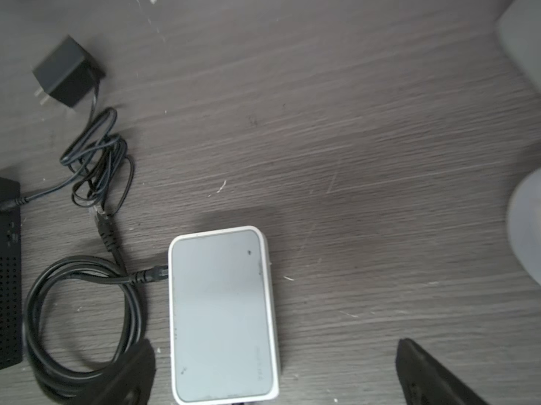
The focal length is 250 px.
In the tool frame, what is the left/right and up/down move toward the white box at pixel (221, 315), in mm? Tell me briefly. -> You'd move 35 mm to the left and 46 mm down.
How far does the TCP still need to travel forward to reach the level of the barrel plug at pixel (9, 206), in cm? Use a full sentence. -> Along where the gripper points, the separation between its tips and the barrel plug at pixel (9, 206) is 14.5 cm.
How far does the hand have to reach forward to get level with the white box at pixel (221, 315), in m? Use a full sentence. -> The approach depth from the fingertips to the white box at pixel (221, 315) is about 0.056 m.
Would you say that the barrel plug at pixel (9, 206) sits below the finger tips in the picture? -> No.
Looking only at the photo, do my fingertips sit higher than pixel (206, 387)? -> Yes.
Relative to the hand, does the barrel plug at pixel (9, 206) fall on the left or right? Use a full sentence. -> To bring the tool in line with the barrel plug at pixel (9, 206), nudge it left.
